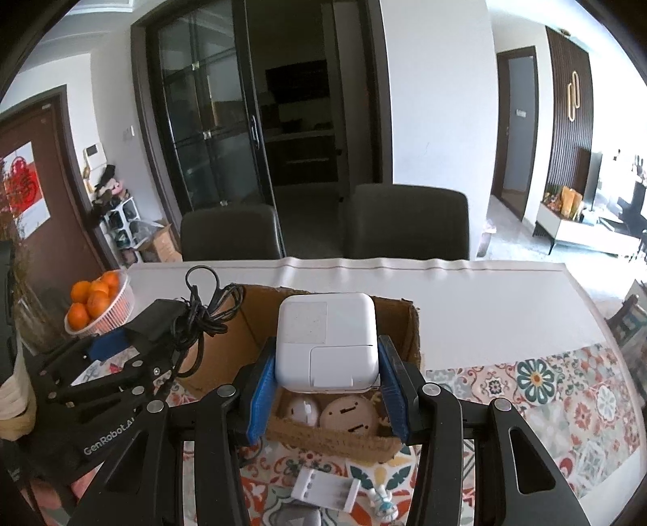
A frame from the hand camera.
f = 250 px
is the white charger block located at column 328, row 342 narrow enough for a gripper opening of 0.02 m? Reply YES or NO. NO
If the gripper picked up the white charger block located at column 328, row 342, would it bring it closer to the camera or farther from the camera to place it at the round wooden disc? farther
